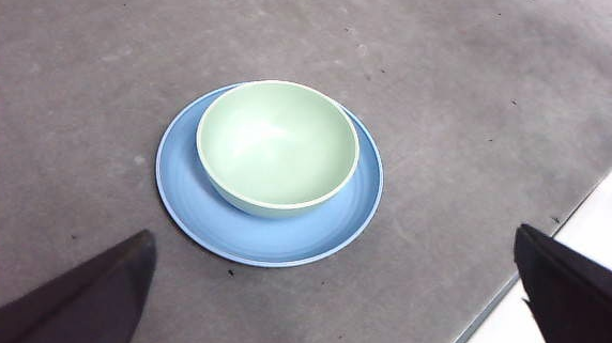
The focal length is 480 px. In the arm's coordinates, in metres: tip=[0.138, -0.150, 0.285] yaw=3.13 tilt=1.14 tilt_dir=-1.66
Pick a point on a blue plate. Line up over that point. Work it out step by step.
Blue plate: pixel (340, 221)
Where the gripper would land: below the image
Offset right in the image ≈ 0.045 m
Offset up in the image ≈ 0.174 m
Image right, in the arm's axes = (cos(yaw), sin(yaw)) = (cos(3.13), sin(3.13)) = (-1.000, 0.012)
Image up, in the arm's axes = (-sin(yaw), cos(yaw)) = (-0.012, -1.000)
Move = offset right × image right + offset up × image up = 0.045 × (-1.000, 0.012) + 0.174 × (-0.012, -1.000) = (-0.047, -0.173) m
New position = tip + move = (0.138, -0.150) + (-0.047, -0.173) = (0.091, -0.323) m
Length of the move = √((-0.047)² + (-0.173)²) = 0.179 m
Lined up to begin with (within 0.02 m)? 0.179 ≥ 0.02, so no
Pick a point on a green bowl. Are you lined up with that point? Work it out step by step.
Green bowl: pixel (277, 145)
Where the gripper would land: below the image
Offset right in the image ≈ -0.017 m
Offset up in the image ≈ 0.252 m
Image right, in the arm's axes = (cos(yaw), sin(yaw)) = (cos(3.13), sin(3.13)) = (-1.000, 0.012)
Image up, in the arm's axes = (-sin(yaw), cos(yaw)) = (-0.012, -1.000)
Move = offset right × image right + offset up × image up = -0.017 × (-1.000, 0.012) + 0.252 × (-0.012, -1.000) = (0.014, -0.252) m
New position = tip + move = (0.138, -0.150) + (0.014, -0.252) = (0.152, -0.402) m
Length of the move = √(0.014² + (-0.252)²) = 0.252 m
Lined up (within 0.02 m)? 0.252 ≥ 0.02, so no
